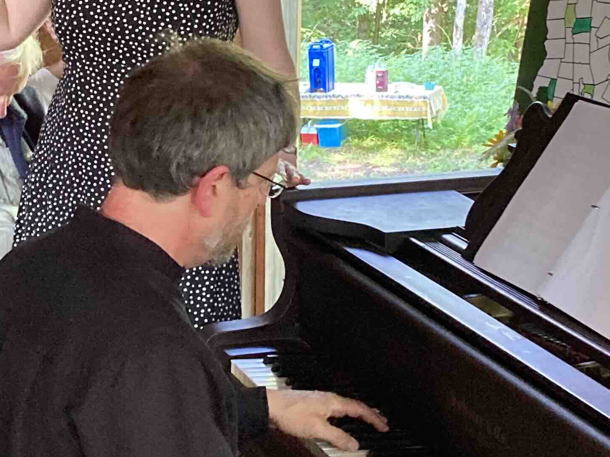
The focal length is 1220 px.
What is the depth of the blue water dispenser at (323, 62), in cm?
755.9
